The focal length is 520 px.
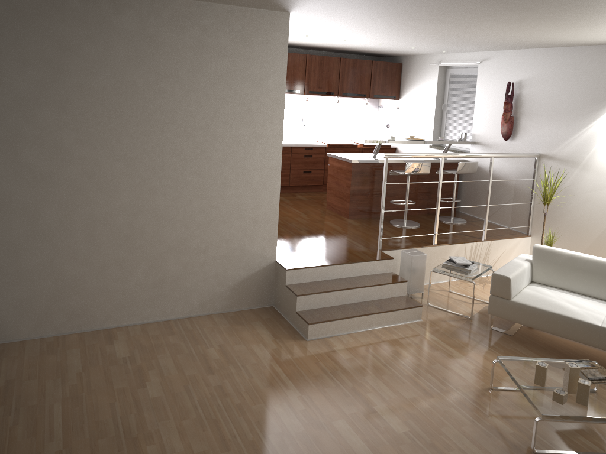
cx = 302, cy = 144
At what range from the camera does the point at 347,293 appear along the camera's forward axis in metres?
4.80

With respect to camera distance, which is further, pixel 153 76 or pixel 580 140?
pixel 580 140

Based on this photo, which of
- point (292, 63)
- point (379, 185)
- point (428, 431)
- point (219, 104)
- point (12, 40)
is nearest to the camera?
point (428, 431)

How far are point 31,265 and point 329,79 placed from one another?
539cm

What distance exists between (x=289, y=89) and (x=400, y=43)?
199cm

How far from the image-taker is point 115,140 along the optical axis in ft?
13.9

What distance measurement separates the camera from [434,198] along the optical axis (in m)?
7.44

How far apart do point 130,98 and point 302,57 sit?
13.9ft

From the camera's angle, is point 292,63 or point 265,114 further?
point 292,63

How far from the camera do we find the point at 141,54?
13.9 feet

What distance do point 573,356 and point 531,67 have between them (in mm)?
3584

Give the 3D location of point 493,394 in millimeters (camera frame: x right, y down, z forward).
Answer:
(1377, 1808, 3738)

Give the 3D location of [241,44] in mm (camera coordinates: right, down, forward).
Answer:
(-549, -884, 4599)

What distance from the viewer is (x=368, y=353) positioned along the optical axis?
4.22 m

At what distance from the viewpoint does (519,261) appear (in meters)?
5.01

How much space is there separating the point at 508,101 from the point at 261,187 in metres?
3.73

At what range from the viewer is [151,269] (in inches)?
177

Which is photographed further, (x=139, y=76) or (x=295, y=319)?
(x=295, y=319)

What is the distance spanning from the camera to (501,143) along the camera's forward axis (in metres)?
6.99

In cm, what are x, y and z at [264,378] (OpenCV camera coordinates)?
(-28, 170, 377)

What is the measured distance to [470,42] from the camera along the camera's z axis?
20.7 feet

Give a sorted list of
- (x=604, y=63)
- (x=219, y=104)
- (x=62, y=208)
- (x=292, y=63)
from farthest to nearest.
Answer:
(x=292, y=63)
(x=604, y=63)
(x=219, y=104)
(x=62, y=208)

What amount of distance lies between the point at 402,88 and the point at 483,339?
16.8 ft
